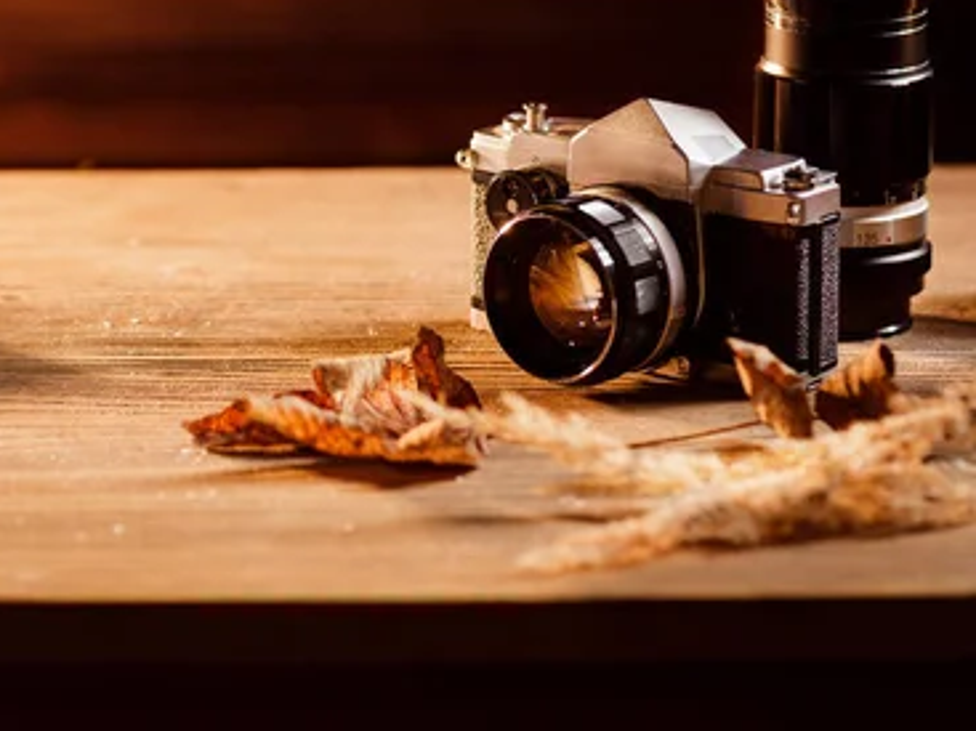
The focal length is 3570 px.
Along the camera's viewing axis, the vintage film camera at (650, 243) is 1.3 m out.
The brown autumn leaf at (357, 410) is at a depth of 1.3 m.
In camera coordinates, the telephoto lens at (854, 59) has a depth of 1.3 m.
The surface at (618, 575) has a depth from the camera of 1.1 m.
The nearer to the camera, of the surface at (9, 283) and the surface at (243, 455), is the surface at (243, 455).
